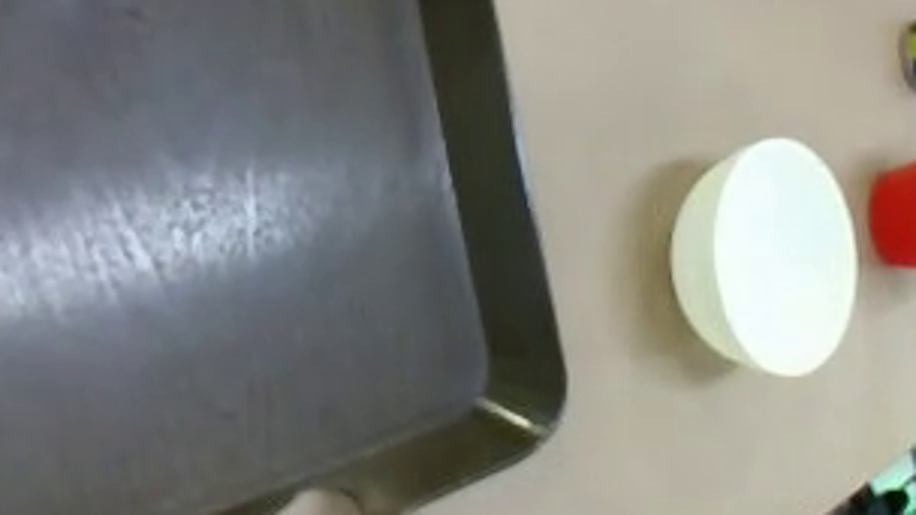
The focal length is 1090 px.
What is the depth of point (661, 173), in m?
0.558
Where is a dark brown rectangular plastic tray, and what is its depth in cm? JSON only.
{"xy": [143, 245], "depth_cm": 35.6}
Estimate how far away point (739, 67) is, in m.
0.613
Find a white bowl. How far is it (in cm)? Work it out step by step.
Pixel: (760, 239)
Opposite edges: (765, 143), (765, 371)
Span in pixels = 371 - 143 = 228 px
True span ~ 11.3 cm
Distance = focal length * true span / span in pixels = 1090 * 11.3 / 228 = 54.0 cm
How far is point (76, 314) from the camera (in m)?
0.335
